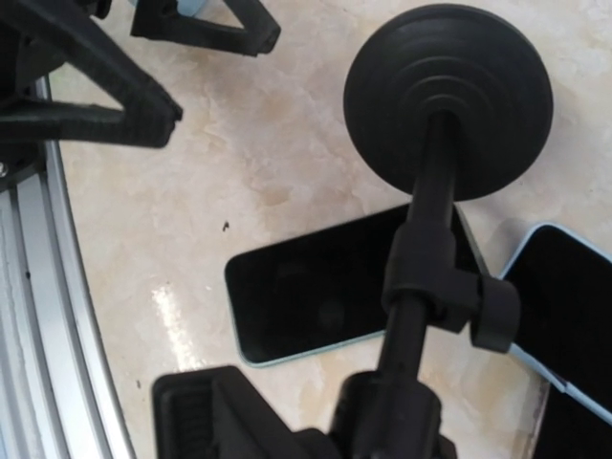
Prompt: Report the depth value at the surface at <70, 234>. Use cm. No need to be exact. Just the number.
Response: 33

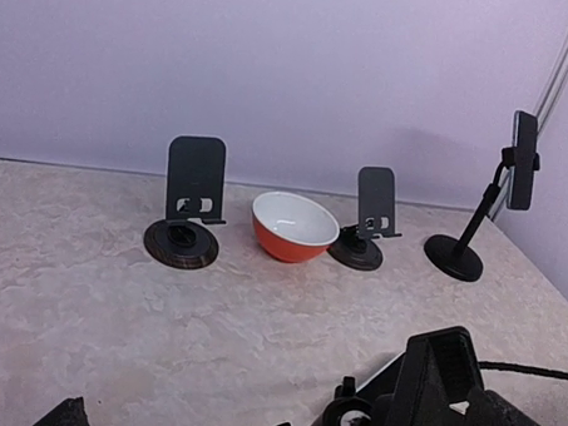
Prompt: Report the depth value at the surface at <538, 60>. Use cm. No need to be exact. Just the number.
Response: 80

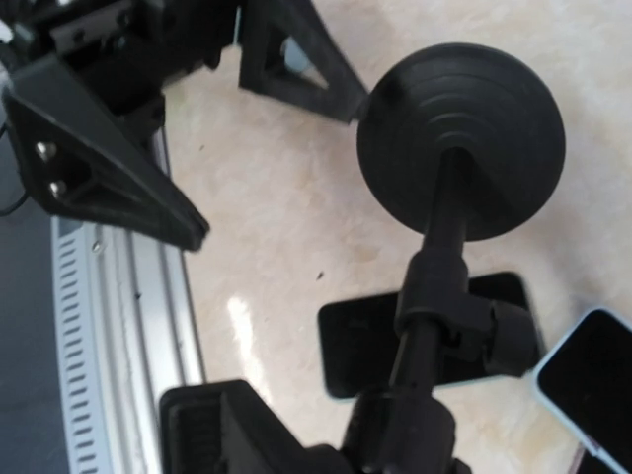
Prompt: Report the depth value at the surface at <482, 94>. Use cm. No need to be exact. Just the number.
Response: 23

